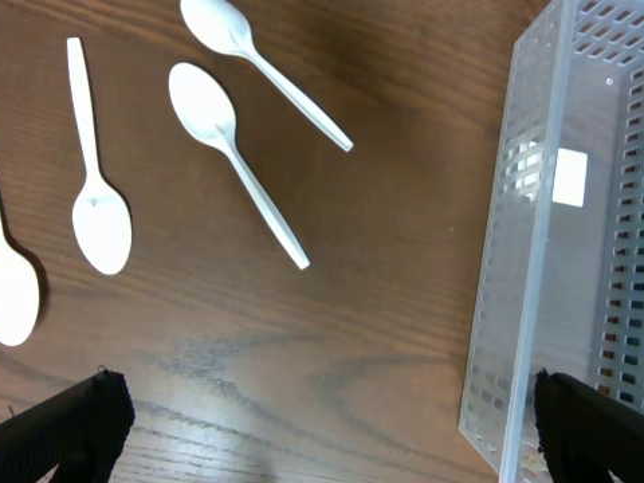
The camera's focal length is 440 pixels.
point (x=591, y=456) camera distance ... 7.7 centimeters
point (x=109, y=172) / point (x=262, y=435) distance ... 21.6 centimeters
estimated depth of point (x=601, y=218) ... 35.1 centimeters
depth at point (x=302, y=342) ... 31.7 centimeters
